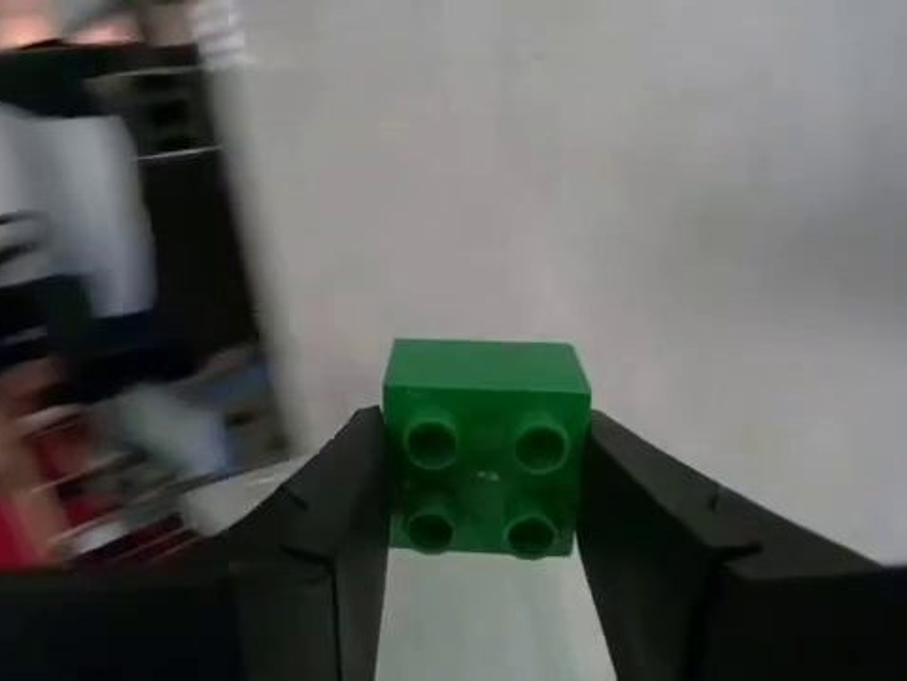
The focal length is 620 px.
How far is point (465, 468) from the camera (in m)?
0.097
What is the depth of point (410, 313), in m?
0.252
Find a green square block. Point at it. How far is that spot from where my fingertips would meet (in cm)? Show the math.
Where the fingertips would meet: at (467, 449), depth ~ 10.9 cm
Green square block: at (488, 400), depth ~ 9.3 cm
Ahead = object depth - fingertip depth = 9.3 - 10.9 = -1.6 cm
Right of the fingertips ~ 0.2 cm
Down from the fingertips ~ -1.0 cm
Straight-line distance = sqrt(ahead**2 + right**2 + down**2) = sqrt((-1.6)**2 + 0.2**2 + (-1.0)**2) = 1.9 cm
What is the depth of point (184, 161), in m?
0.338
